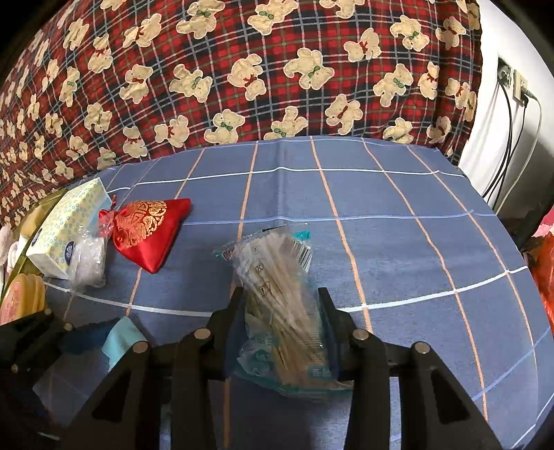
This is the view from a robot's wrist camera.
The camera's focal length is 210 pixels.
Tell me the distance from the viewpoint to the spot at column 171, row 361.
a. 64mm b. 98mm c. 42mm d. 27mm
a
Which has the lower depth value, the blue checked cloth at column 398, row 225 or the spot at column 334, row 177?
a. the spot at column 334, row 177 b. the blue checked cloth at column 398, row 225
b
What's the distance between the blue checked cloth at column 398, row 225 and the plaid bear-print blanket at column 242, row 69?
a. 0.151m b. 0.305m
b
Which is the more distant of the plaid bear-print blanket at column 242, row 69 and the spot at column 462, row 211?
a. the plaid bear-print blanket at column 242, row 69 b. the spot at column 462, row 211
a
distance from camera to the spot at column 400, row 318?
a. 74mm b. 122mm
b
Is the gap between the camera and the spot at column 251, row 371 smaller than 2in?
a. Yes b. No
b
